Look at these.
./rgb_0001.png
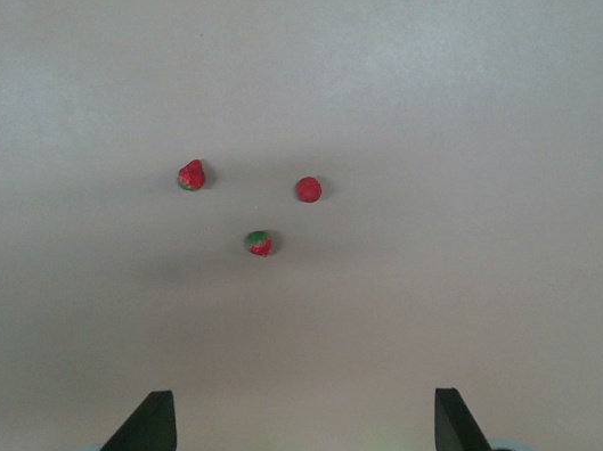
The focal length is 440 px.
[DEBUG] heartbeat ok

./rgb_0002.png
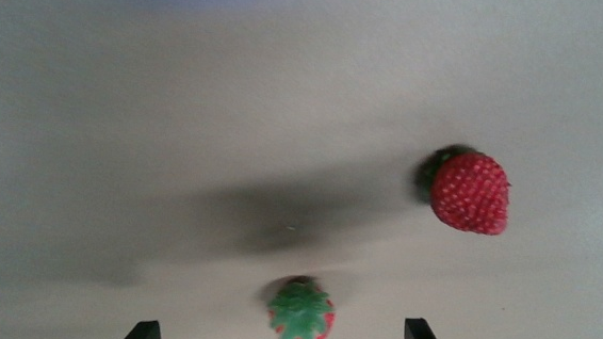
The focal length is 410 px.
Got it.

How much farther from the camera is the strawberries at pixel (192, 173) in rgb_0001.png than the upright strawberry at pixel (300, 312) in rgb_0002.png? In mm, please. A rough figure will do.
357
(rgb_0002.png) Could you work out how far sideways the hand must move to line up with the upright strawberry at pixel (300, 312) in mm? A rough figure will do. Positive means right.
6
